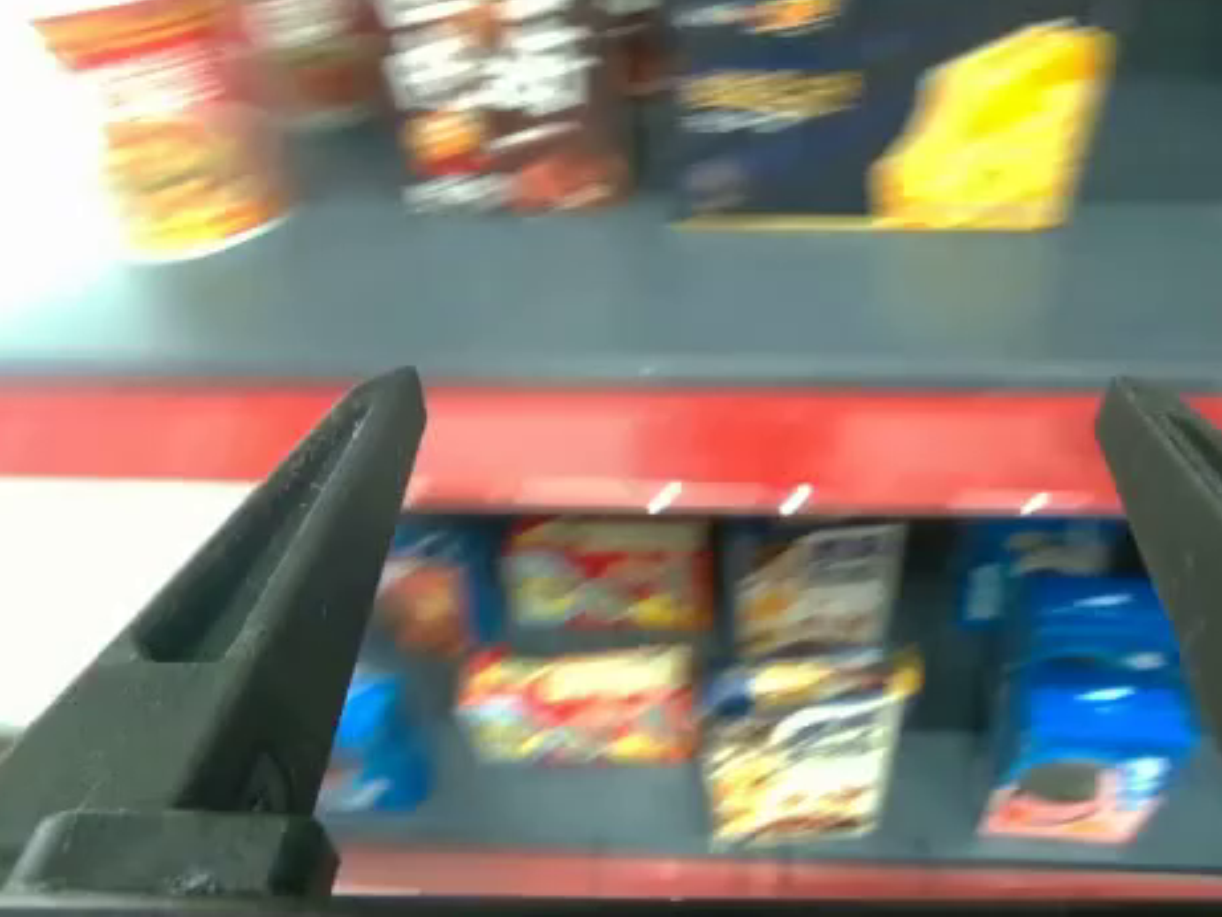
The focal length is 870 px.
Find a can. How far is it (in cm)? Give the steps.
Pixel: (152, 51)
Edge pixels: (98, 143), (259, 89)
Size in pixels = √((259 - 98)² + (143 - 89)²) = 170 px
Physical size ≈ 5.8 cm
Distance from the camera = focal length × physical size / size in pixels = 870 × 5.8 / 170 = 29.7 cm
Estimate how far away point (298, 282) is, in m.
0.316
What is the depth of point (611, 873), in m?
0.543
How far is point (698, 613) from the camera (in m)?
0.615
